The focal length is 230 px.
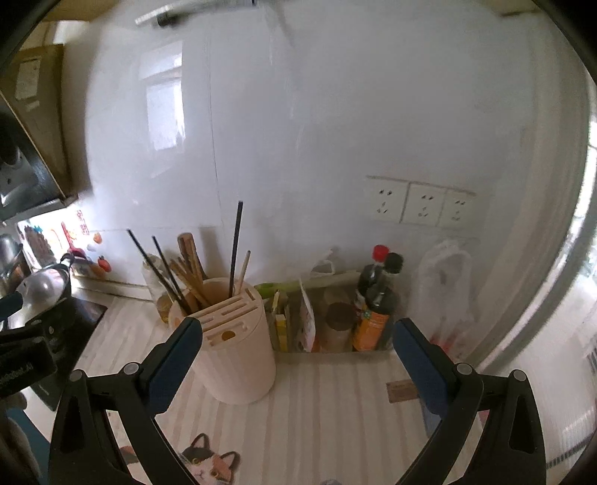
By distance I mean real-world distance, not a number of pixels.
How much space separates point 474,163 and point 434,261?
0.232m

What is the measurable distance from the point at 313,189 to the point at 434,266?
252 mm

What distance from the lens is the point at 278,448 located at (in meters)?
0.301

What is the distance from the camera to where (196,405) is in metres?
0.357

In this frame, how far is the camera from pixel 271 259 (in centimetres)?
48.3

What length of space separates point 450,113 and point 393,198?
8.22 inches

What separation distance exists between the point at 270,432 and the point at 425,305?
0.368 m

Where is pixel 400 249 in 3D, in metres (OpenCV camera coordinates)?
(0.221, -0.016, 0.455)

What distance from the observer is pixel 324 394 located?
398 mm

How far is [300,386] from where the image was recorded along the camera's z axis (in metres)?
0.414

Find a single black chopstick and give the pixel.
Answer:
(235, 246)

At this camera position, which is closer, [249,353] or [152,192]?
[249,353]

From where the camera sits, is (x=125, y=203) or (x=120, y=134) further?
(x=125, y=203)

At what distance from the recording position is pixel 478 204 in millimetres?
376

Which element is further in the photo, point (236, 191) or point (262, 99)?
point (236, 191)

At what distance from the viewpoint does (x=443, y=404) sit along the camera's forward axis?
5.7cm

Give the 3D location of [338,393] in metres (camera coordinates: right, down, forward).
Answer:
(0.083, 0.277, 0.400)

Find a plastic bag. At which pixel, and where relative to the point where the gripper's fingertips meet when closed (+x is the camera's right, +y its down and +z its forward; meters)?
(444,287), offset (0.263, 0.018, 0.218)

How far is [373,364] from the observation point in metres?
0.449
